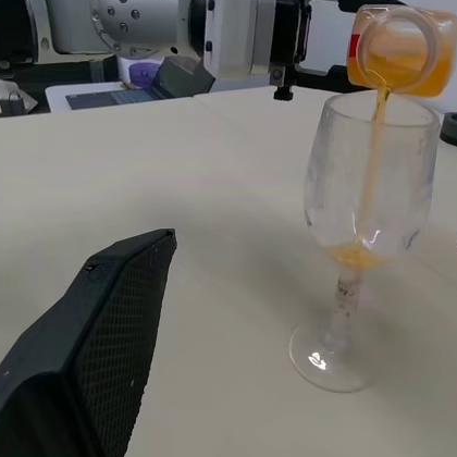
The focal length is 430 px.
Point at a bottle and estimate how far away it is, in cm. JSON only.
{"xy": [404, 46], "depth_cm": 21.0}
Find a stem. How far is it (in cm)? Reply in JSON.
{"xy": [338, 336], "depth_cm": 29.6}
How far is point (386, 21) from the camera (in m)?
0.21
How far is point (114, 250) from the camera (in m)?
0.08
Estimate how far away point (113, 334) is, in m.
0.07
